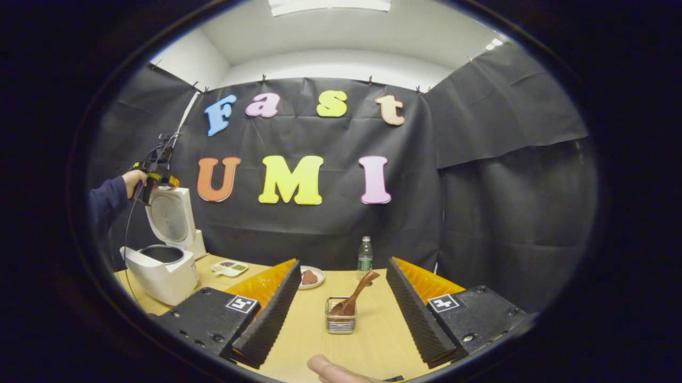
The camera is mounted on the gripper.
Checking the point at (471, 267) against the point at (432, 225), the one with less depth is the point at (471, 267).
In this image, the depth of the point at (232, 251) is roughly 81.3 cm.
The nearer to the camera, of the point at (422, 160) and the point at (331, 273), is the point at (331, 273).
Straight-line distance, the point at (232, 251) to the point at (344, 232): 69.8 cm.
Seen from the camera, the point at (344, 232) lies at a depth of 89.1 cm.
